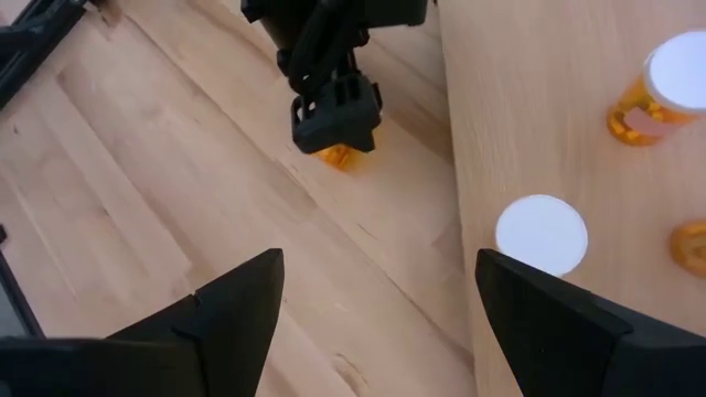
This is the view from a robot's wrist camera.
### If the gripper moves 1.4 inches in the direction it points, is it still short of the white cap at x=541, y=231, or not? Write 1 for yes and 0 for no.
1

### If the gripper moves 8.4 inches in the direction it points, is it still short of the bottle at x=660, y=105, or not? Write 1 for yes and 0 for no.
0

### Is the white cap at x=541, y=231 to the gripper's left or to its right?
The white cap at x=541, y=231? right.

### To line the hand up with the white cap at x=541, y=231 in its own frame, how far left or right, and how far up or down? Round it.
You'd move 4 inches right and 1 inch down.

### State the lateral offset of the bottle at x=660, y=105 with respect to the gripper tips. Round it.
It's 6 inches right.

